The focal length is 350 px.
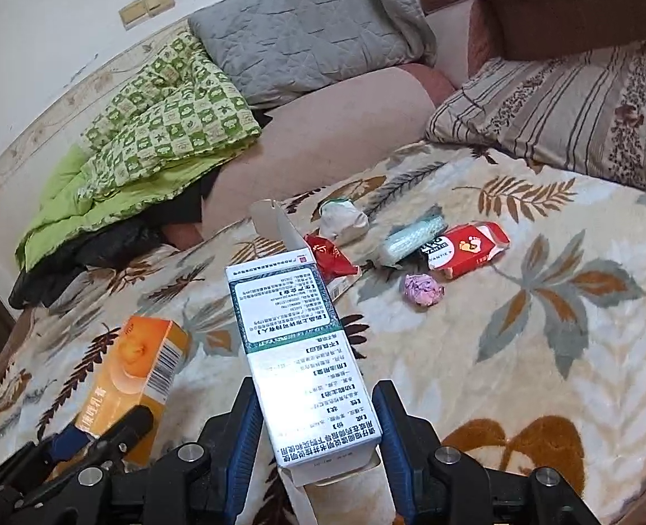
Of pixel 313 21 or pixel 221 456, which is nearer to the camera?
pixel 221 456

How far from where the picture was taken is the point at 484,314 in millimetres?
245

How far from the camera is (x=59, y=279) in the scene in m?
0.641

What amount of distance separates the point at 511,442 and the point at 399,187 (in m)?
0.450

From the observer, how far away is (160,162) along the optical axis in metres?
0.667

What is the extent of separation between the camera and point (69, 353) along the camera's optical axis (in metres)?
0.442

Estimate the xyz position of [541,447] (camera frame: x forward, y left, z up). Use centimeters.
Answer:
(14.3, -12.4, -10.0)

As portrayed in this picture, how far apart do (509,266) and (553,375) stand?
0.430 ft

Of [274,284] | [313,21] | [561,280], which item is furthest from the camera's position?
[313,21]

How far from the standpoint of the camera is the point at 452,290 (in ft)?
0.946

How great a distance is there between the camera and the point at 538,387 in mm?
173

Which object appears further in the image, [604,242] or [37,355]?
[37,355]

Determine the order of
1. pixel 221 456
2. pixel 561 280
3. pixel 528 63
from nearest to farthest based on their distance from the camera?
pixel 221 456 < pixel 561 280 < pixel 528 63

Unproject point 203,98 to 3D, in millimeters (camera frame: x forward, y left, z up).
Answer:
(691, 267, 381)

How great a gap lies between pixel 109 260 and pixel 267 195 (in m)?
0.379

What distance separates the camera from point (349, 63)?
0.793 metres

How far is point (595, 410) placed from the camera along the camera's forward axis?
5.61 inches

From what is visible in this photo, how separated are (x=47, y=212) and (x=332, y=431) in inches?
35.63

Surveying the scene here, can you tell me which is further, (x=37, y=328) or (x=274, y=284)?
(x=37, y=328)

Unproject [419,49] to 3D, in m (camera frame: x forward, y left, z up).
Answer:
(0.804, -0.267, 0.601)

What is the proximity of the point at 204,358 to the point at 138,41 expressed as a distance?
3.274 feet

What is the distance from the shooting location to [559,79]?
467 mm

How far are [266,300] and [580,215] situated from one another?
1.166 ft
